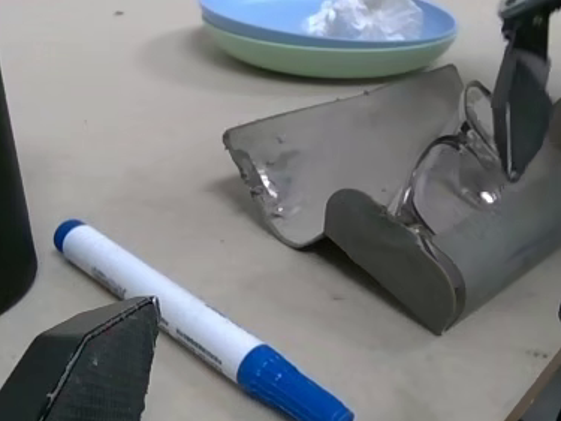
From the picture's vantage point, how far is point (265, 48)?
1.207 ft

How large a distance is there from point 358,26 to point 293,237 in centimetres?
22.4

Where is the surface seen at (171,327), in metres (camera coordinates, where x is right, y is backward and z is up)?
(-0.031, -0.167, -0.033)

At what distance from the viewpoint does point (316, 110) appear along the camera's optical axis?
0.822ft

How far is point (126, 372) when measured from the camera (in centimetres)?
8.8

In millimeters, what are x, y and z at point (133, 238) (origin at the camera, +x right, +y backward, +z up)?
(-53, -220, -11)

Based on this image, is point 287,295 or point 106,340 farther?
point 287,295

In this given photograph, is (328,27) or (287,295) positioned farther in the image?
(328,27)

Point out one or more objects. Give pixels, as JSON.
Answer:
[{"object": "stacked plates", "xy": [265, 12]}, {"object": "glasses", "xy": [452, 182]}]

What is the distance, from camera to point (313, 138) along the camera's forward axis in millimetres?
243

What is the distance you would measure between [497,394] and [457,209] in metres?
0.09

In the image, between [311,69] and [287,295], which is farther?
[311,69]

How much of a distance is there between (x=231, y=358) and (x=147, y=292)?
0.124 ft

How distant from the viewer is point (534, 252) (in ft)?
0.63

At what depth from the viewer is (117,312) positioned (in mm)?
91

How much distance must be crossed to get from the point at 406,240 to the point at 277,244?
58 mm

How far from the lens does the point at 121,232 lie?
22.3cm

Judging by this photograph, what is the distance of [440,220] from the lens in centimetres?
22.0
